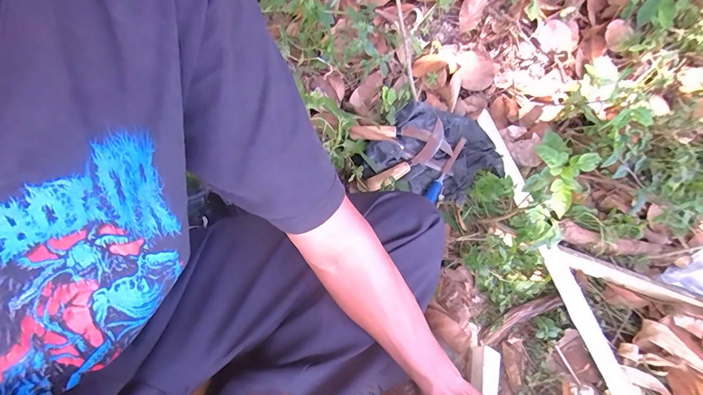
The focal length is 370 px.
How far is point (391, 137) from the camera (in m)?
0.71
